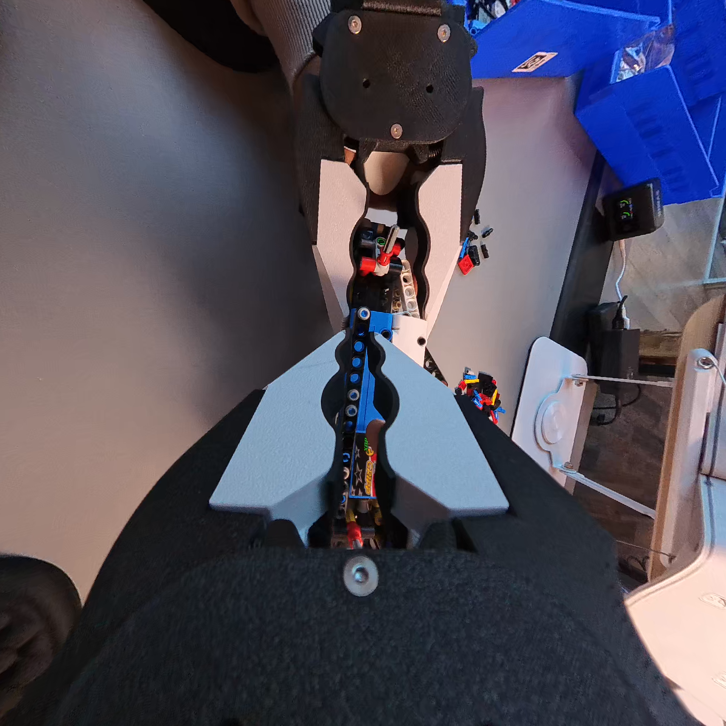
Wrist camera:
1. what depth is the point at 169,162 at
20.2 cm
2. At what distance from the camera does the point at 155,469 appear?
20.9 cm
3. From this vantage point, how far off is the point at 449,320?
34.0 cm
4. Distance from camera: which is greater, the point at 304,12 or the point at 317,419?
the point at 304,12
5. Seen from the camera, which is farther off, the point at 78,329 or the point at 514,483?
the point at 78,329
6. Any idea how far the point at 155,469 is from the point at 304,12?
28.6 cm
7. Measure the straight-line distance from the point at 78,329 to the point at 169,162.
12.2 cm
